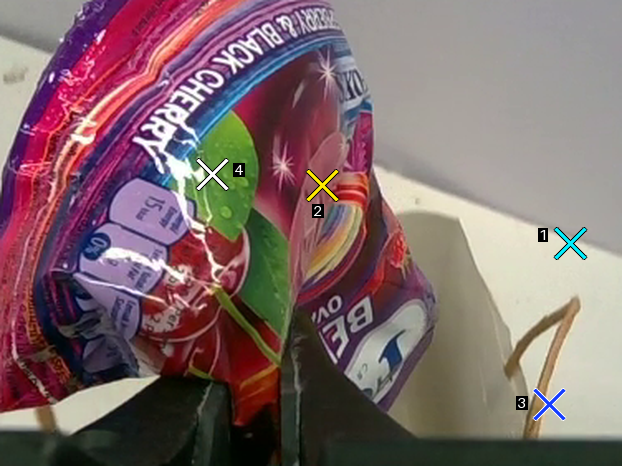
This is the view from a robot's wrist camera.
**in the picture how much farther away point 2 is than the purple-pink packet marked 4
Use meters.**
~0.030 meters.

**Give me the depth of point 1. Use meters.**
~0.617 meters.

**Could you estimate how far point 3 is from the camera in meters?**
~0.526 meters.

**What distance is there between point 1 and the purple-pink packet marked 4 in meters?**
~0.581 meters.

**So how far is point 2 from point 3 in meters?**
~0.466 meters.

